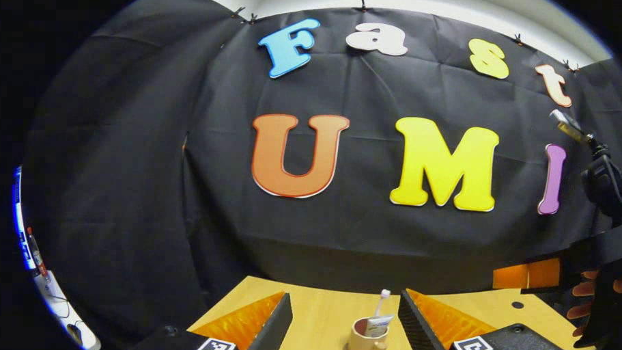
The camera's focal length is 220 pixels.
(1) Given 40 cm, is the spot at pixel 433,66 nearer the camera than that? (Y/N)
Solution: N
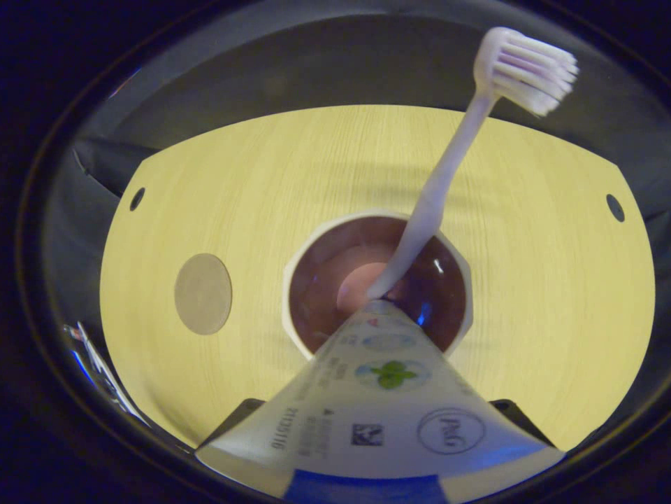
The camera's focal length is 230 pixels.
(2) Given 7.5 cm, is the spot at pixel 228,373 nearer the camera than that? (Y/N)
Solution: N
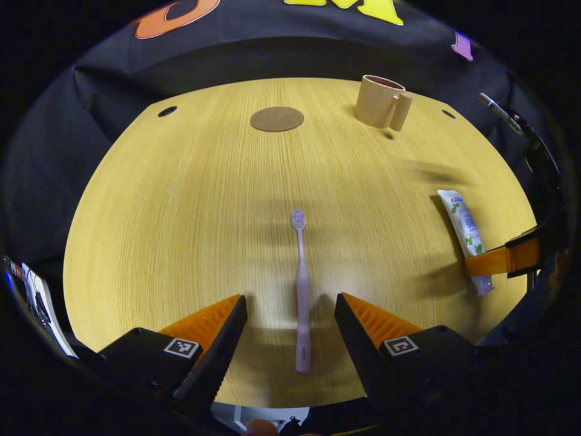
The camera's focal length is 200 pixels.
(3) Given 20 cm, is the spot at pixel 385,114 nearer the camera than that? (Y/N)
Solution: N
